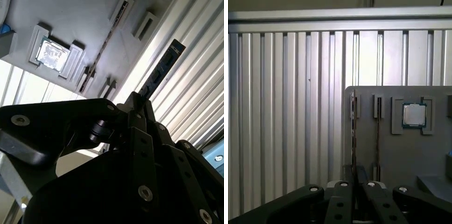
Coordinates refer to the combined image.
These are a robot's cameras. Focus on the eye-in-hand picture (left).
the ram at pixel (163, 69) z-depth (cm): 13.6
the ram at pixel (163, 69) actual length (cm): 4.9
